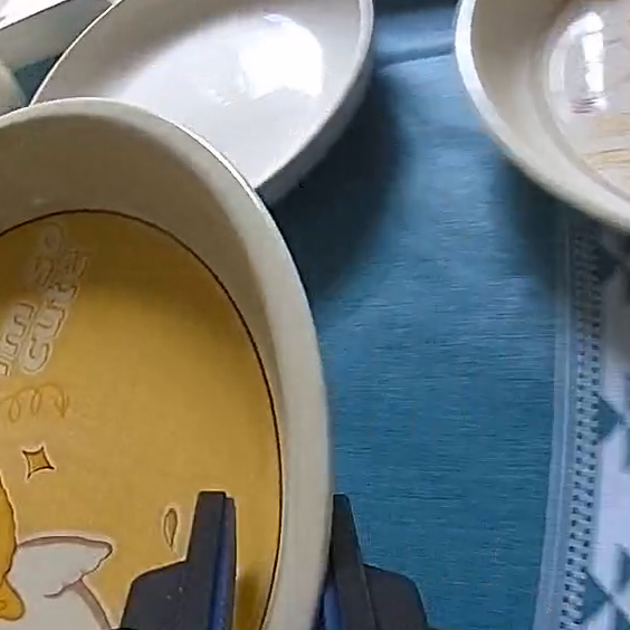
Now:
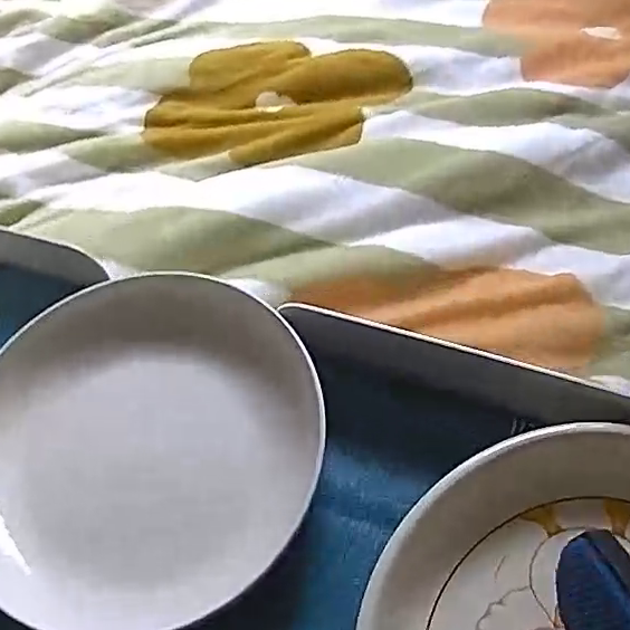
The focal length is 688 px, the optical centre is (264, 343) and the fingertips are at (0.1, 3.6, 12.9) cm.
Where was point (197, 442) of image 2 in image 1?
[256, 68]
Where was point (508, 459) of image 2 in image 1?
out of view
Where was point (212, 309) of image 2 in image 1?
out of view
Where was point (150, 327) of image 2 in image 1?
[179, 18]
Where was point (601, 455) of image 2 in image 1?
out of view
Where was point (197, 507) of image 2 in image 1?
[271, 106]
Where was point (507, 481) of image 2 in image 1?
out of view
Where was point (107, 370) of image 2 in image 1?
[151, 65]
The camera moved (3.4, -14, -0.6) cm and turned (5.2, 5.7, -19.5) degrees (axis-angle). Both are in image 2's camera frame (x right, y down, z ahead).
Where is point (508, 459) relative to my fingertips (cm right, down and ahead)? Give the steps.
In image 1: out of view, so can't triangulate
Depth by eye ≈ 24.8 cm
Right of the camera ≈ 9.3 cm
Down from the camera ≈ 4.4 cm
Offset = (right, down, depth) − fingertips = (9.3, 4.4, 24.8) − (0.1, 3.6, 12.9) = (9.2, 0.8, 11.9) cm
Between the fingers? no
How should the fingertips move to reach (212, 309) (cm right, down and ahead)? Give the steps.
In image 1: out of view, so can't triangulate
Depth by eye ≈ 32.3 cm
Right of the camera = (x − centre x) × depth / focal length = (212 − 264) × 32.3 / 688 = -2.4 cm
Down from the camera = (y − centre y) × depth / focal length = (309 − 343) × 32.3 / 688 = -1.6 cm
Offset = (right, down, depth) − fingertips = (-2.4, -1.6, 32.3) − (0.1, 3.6, 12.9) = (-2.5, -5.2, 19.4) cm
Between the fingers? no
